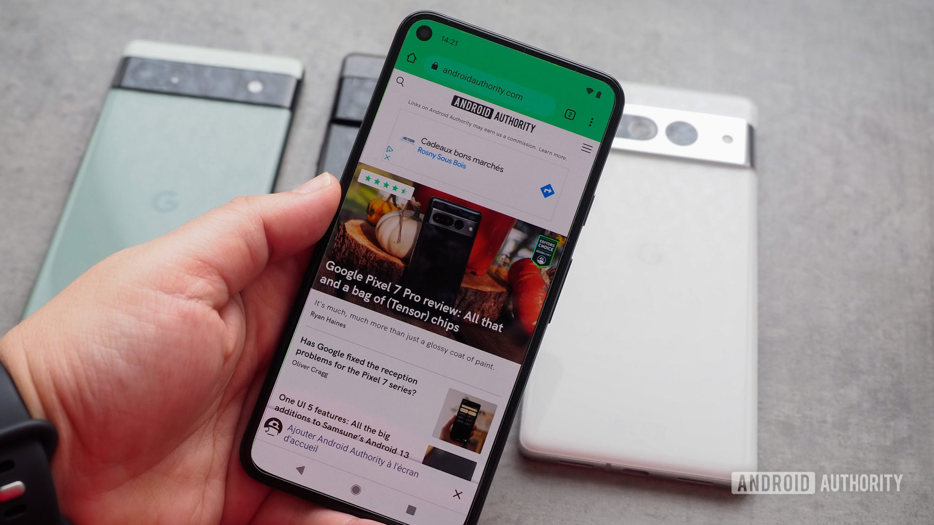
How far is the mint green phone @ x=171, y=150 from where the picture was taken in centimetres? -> 28.4
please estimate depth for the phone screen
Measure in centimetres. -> 22.7
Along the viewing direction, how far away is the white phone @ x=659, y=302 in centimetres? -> 26.4
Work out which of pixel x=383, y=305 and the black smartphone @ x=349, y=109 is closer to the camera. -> pixel x=383, y=305
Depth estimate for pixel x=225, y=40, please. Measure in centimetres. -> 31.7
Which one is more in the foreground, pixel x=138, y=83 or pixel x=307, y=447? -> pixel x=307, y=447
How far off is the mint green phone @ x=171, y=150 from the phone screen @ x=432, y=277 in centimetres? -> 12.5
